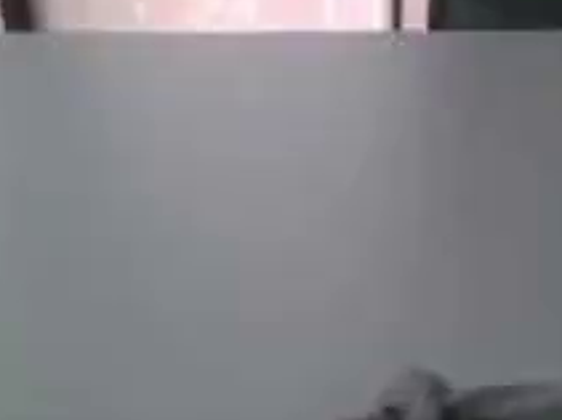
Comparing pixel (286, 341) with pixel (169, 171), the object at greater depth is pixel (169, 171).
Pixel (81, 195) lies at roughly 340 millimetres from the camera.
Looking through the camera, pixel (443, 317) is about 265 millimetres away.
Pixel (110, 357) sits 258 millimetres from the camera.
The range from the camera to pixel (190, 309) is 275 millimetres.
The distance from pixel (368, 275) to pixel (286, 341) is 40 millimetres.
